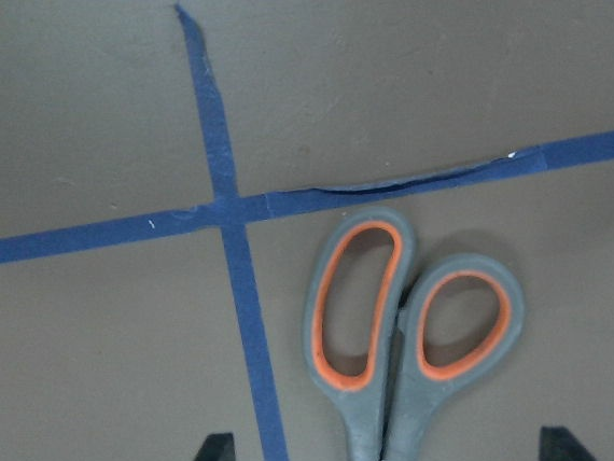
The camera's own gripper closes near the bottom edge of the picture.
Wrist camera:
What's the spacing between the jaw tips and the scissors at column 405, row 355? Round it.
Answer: ~0.04 m
